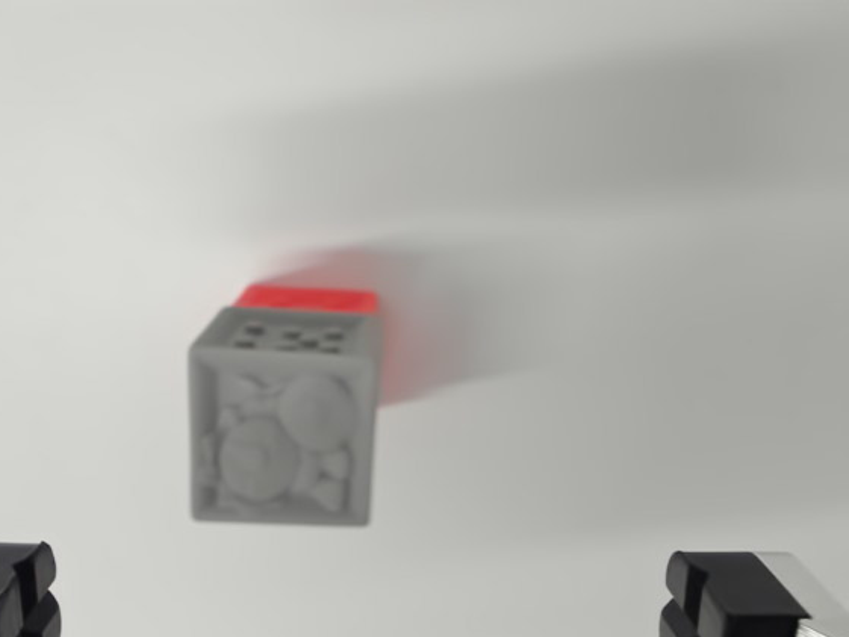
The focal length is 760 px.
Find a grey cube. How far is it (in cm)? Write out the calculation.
Position in the image: (282, 379)
Edge pixels: (190, 412), (375, 419)
Span in the image = sqrt((375 - 190)**2 + (419 - 412)**2) = 185 px
Actual span ~ 5.2 cm
Distance from the camera = focal length * actual span / span in the image = 760 * 5.2 / 185 = 21.4 cm
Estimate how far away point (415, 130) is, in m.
0.299
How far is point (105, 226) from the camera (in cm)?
31.1
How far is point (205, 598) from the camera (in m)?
0.362
